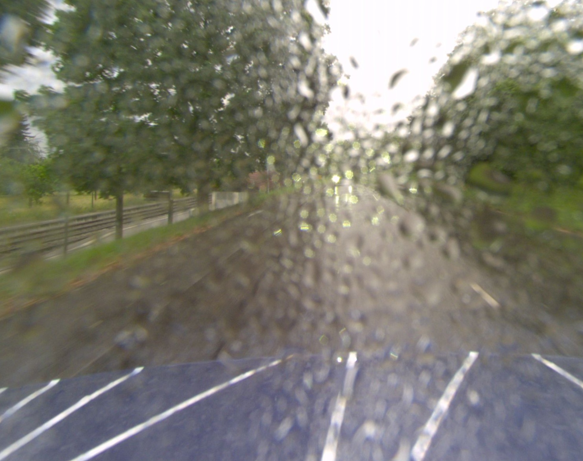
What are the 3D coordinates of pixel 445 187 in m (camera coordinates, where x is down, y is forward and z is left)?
(-2.54, 20.13, -9.38)

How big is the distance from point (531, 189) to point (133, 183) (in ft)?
45.0

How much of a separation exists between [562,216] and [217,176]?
13547mm

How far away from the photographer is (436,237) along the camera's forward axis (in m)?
7.99

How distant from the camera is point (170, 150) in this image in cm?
1014

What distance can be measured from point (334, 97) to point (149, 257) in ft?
27.9

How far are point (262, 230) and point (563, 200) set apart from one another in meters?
8.91

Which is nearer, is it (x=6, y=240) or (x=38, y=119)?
(x=38, y=119)

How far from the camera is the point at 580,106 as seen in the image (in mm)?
8851

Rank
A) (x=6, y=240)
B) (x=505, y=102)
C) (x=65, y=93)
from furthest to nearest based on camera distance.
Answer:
(x=6, y=240) > (x=65, y=93) > (x=505, y=102)

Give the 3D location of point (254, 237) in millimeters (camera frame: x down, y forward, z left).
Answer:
(116, 8468, 736)

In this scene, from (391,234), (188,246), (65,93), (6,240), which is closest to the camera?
(188,246)

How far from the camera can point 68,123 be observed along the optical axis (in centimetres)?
1098

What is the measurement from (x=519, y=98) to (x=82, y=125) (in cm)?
1390

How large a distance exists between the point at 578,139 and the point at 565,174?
6.52ft

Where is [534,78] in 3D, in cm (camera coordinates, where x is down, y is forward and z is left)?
(-579, 1174, -942)

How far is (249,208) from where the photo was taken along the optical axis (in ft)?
44.8

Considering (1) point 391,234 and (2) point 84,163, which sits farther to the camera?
(2) point 84,163

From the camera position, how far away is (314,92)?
1151cm

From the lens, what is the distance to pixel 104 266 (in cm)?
614

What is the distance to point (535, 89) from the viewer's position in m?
10.7

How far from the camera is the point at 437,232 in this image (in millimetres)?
8581

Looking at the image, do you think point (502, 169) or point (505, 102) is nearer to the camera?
point (505, 102)
